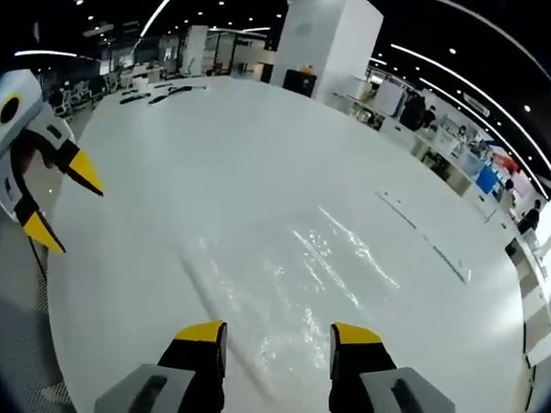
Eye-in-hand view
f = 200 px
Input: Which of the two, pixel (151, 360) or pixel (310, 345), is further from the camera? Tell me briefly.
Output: That would be pixel (310, 345).
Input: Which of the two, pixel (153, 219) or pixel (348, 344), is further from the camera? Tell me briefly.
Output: That would be pixel (153, 219).
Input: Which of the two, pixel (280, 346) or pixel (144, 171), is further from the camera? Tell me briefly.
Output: That would be pixel (144, 171).
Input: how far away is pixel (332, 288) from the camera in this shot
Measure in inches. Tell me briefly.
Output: 8.1 in, roughly.
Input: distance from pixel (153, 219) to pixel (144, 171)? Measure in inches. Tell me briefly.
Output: Somewhere around 4.8 in.
